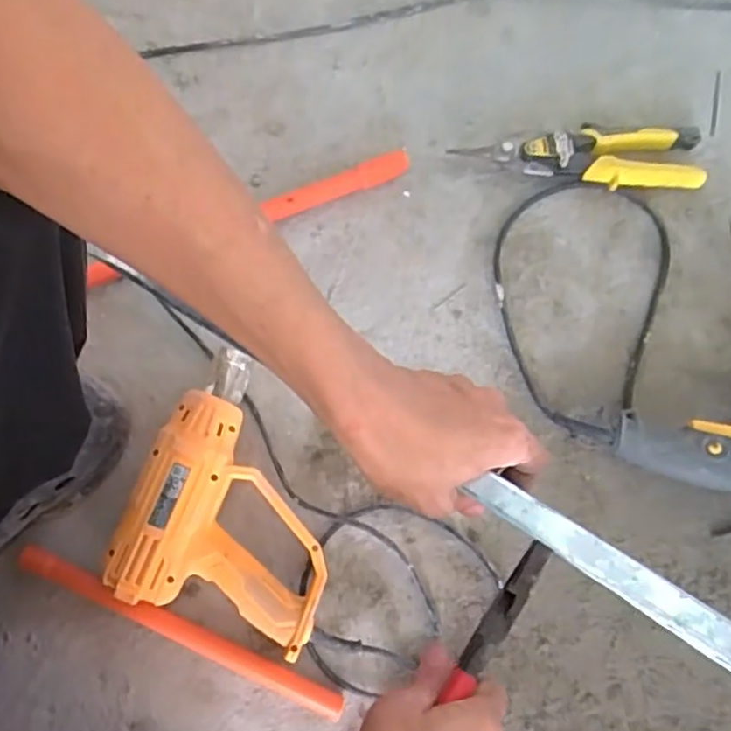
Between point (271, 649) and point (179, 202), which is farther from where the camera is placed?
point (271, 649)

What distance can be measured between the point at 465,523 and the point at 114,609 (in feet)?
1.101

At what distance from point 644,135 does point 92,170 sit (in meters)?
0.639

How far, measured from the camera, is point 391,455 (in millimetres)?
312

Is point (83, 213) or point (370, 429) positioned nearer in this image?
point (83, 213)

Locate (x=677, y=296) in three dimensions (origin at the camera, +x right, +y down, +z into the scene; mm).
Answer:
(310, -66, 697)

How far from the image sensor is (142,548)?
0.508m

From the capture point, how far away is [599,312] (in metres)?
0.681

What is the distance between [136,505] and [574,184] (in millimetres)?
542

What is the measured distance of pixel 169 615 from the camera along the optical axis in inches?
21.94

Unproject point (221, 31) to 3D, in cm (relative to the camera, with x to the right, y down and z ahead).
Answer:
(-16.4, -37.2, 74.8)

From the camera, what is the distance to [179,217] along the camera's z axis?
0.250 meters

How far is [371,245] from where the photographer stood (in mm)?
685

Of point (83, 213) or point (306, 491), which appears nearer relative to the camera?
point (83, 213)

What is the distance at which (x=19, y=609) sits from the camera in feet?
1.810

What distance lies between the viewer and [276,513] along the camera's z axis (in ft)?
1.869

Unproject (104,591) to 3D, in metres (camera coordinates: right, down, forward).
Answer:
(-0.240, 0.208, 0.555)

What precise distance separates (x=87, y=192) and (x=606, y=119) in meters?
0.655

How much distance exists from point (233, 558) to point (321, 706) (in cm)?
15.4

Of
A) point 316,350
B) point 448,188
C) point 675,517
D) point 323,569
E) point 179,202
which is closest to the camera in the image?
point 179,202

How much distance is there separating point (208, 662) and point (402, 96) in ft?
2.016

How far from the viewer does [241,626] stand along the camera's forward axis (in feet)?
1.862

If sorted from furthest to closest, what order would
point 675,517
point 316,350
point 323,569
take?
point 675,517 > point 323,569 > point 316,350
